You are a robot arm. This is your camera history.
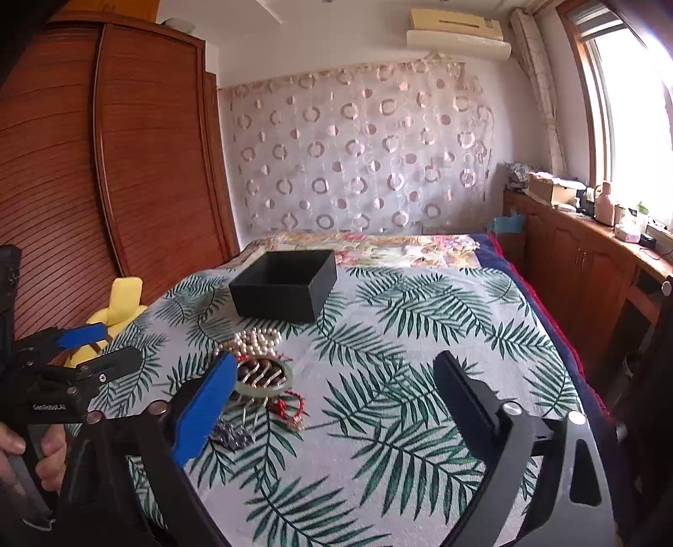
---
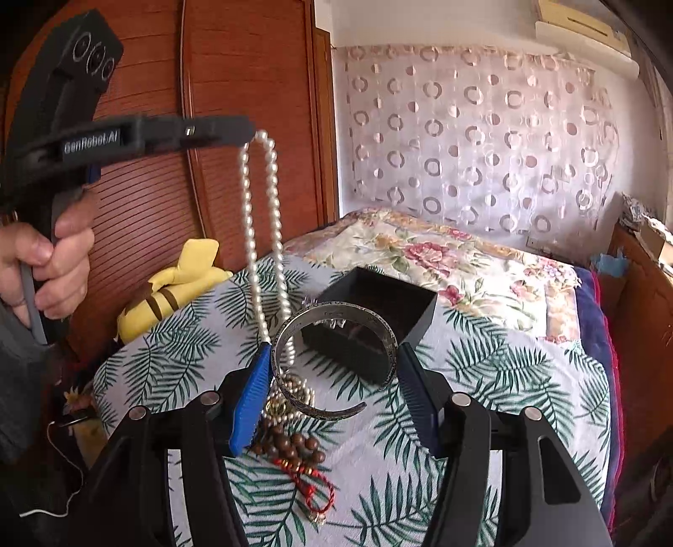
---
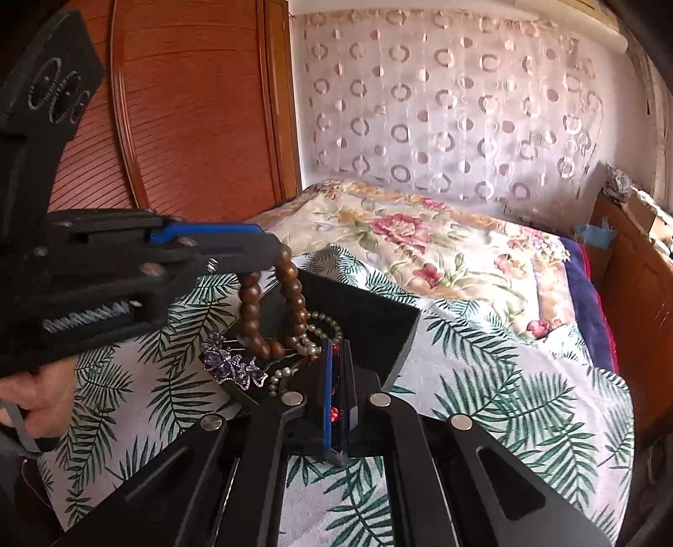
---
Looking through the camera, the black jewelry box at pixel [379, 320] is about 21.2 centimetres away.
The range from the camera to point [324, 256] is 83.3 centimetres.
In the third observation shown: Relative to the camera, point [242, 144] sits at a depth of 95.8 centimetres.
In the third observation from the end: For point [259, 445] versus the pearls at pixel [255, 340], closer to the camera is point [259, 445].
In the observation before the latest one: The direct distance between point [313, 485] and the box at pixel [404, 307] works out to 24.6 centimetres.
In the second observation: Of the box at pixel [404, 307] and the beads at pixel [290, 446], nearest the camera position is the beads.
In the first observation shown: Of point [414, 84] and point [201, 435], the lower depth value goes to point [201, 435].
